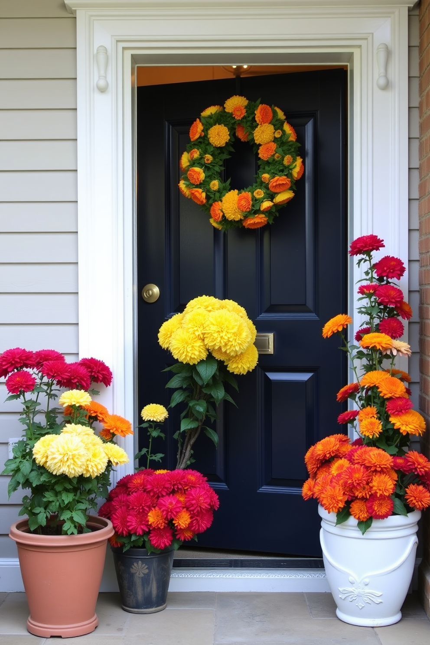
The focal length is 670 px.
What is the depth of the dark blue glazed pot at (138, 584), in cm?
233.8
